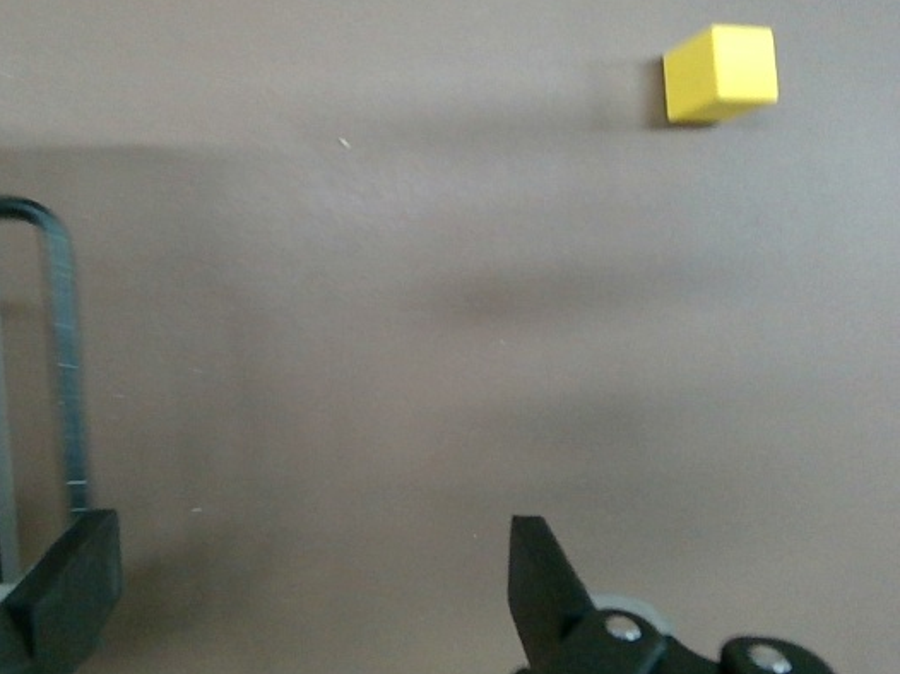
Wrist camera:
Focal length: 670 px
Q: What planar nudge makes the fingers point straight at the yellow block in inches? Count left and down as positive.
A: (-9.6, -7.3)
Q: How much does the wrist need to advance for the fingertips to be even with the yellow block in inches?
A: 10.9
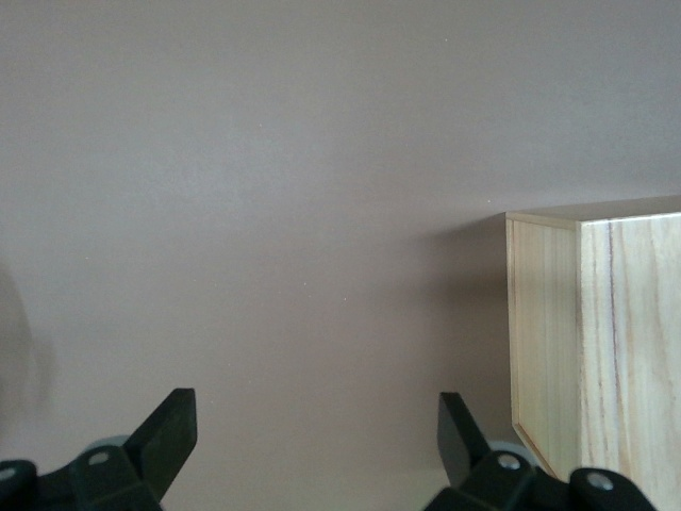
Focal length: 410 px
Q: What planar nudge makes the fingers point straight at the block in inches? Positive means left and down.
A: (-10.2, -1.3)
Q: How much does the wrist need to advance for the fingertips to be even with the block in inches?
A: 9.7
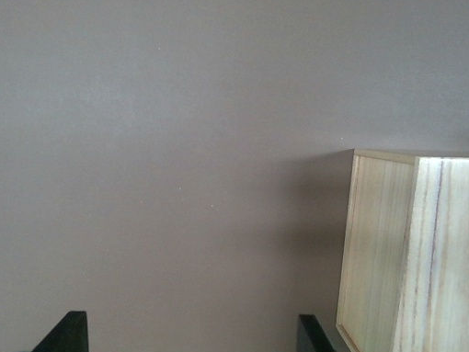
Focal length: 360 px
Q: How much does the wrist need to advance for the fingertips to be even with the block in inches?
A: 11.3
